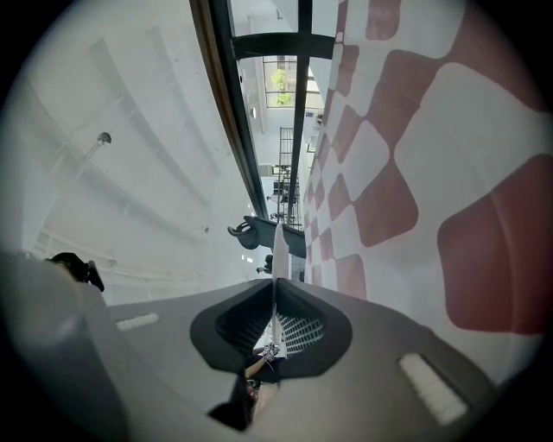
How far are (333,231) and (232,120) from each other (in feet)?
1.42

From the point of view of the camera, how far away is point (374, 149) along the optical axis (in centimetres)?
12.1

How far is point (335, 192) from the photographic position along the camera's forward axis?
0.809ft

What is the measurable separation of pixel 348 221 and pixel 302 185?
5.14m

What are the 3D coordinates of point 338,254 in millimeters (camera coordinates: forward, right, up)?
(230, 114, -70)

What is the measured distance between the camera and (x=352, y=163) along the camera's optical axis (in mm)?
174

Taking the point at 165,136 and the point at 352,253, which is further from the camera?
the point at 165,136

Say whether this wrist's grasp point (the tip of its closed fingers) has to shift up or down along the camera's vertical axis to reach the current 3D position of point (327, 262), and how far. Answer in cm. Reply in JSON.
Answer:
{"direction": "down", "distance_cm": 5.2}

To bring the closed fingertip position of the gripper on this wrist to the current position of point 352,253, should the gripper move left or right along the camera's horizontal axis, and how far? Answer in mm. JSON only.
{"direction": "right", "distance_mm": 119}

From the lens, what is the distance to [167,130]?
2318mm

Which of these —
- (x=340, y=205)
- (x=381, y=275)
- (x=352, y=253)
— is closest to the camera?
(x=381, y=275)

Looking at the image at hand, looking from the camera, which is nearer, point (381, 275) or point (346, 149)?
point (381, 275)

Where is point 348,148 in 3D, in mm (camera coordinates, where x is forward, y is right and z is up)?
(182, 114, 112)

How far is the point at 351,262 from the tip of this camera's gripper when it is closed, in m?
0.14

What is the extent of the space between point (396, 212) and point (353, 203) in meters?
0.08

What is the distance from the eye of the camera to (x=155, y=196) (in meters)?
2.37

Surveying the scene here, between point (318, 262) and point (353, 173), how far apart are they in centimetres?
26.9

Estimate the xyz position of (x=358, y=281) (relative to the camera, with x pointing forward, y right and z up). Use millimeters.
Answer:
(154, 111, -89)

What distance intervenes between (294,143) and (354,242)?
43.3cm

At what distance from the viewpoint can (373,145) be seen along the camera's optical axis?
121 mm

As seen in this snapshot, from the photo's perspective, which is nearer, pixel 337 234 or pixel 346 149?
pixel 346 149

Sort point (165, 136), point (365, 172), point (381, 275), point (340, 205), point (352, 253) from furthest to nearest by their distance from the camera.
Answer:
point (165, 136), point (340, 205), point (352, 253), point (365, 172), point (381, 275)

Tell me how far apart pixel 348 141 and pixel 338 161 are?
51 mm

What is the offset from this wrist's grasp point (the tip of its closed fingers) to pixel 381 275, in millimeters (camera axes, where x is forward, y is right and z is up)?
(4, 116, -9)

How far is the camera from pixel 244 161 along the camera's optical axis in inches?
20.10

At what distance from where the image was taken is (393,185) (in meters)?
0.10

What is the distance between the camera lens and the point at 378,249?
121 millimetres
